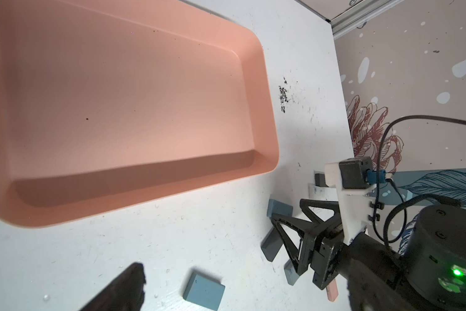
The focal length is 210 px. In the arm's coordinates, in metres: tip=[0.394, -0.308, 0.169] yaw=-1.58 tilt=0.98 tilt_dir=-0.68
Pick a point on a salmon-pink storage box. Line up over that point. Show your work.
Salmon-pink storage box: at (128, 99)
Going straight down, the gripper lands at: (138, 238)
Offset right in the picture: about -0.025 m
Offset up in the picture: about 0.126 m
Picture right, in the arm's axes = (cos(yaw), sin(yaw)) = (cos(-1.58), sin(-1.58)) = (-0.009, -1.000)
Picture up, in the arm's axes = (-sin(yaw), cos(yaw)) = (1.000, -0.009)
Move = offset right * picture right + offset up * picture up = -0.025 * (-0.009, -1.000) + 0.126 * (1.000, -0.009) = (0.126, 0.024) m
New position = tip + move = (0.394, -0.308) + (0.126, 0.024) = (0.520, -0.284) m
Length of the move = sqrt(0.126^2 + 0.024^2) = 0.128 m
Lined up before moving (within 0.02 m)? 0.128 >= 0.02, so no
